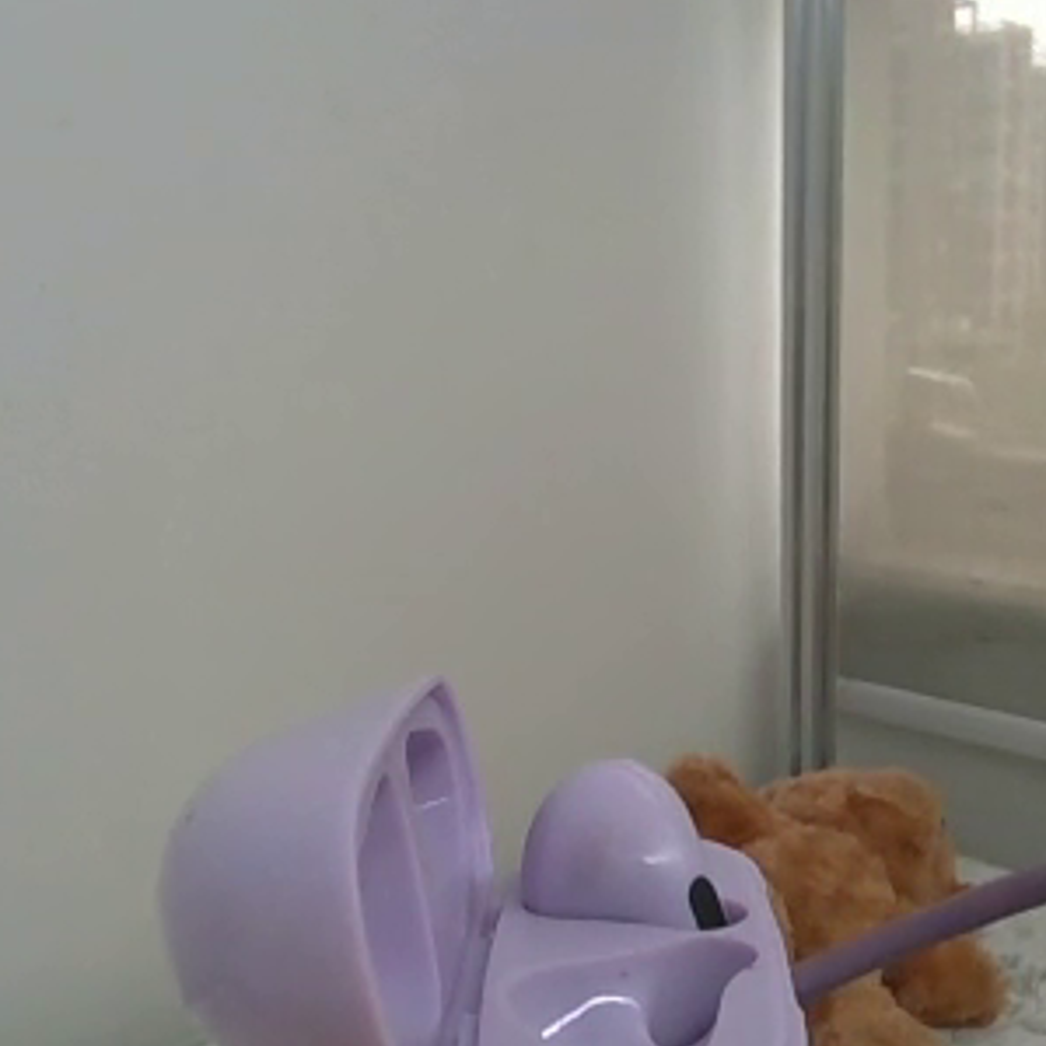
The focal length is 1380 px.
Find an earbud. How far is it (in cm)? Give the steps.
Position in the image: (613, 851)
Opposite edges: (529, 833), (699, 849)
Span in the image = sqrt((699 - 529)^2 + (849 - 833)^2) = 171 px
True span: about 1.3 cm
Distance from the camera = focal length * true span / span in the image = 1380 * 1.3 / 171 = 10.5 cm
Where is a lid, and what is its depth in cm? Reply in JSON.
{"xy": [327, 886], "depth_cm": 7.6}
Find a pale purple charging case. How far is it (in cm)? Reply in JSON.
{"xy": [358, 967], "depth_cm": 7.5}
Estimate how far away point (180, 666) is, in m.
0.728
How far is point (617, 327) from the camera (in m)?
0.896
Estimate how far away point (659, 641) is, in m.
0.981
